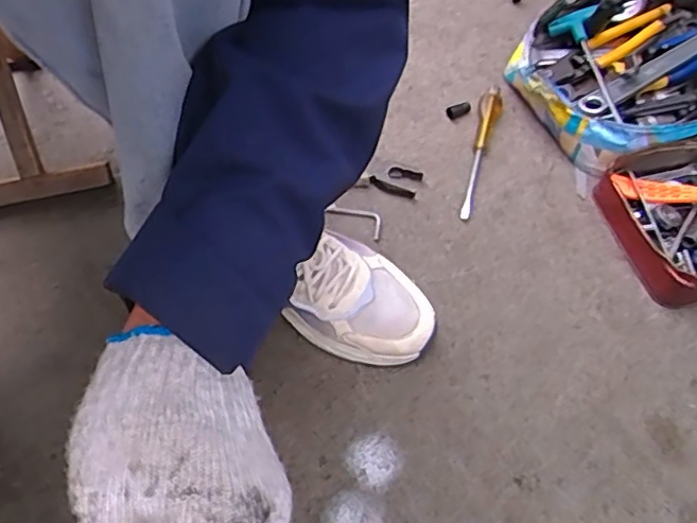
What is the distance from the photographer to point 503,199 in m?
0.685

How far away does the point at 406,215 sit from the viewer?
0.668m

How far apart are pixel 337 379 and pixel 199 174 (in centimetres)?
33.7

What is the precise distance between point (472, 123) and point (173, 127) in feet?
1.678

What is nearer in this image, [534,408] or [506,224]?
[534,408]

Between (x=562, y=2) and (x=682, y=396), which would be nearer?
(x=682, y=396)

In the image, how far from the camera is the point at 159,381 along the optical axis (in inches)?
9.58

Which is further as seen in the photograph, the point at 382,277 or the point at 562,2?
the point at 562,2

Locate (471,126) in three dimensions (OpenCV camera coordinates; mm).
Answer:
(146, -161, 742)

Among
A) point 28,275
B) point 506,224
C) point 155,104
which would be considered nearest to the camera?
point 155,104

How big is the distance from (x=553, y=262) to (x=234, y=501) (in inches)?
19.58

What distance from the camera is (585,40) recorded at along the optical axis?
773 mm

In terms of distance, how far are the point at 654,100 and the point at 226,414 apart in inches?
27.52

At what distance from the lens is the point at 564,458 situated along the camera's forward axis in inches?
21.16

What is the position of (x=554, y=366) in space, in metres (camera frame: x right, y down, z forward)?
(0.186, 0.095, 0.574)

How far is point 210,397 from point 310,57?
0.161 m

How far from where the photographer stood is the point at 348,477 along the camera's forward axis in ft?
1.722

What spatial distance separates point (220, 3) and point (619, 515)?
0.483 metres

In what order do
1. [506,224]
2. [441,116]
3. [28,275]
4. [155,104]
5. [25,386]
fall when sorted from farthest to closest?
[441,116], [506,224], [28,275], [25,386], [155,104]

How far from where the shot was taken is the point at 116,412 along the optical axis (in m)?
0.239

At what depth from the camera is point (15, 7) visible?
27.5 centimetres

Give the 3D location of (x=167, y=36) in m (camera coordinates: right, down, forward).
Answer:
(-0.078, -0.097, 0.262)

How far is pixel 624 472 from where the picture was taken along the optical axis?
532 mm
